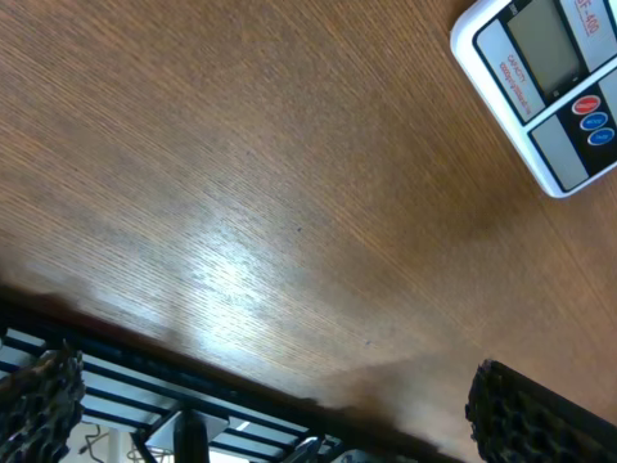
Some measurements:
How far should you strafe to line up with the scale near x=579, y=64?
(A) 15.2cm right
(B) 15.2cm left
Answer:
(A) 15.2cm right
From the fingertips, how far forward (along the gripper axis) is the scale?
(A) 156.7cm
(B) 15.9cm
(C) 73.1cm
(D) 34.1cm
Answer:
(B) 15.9cm
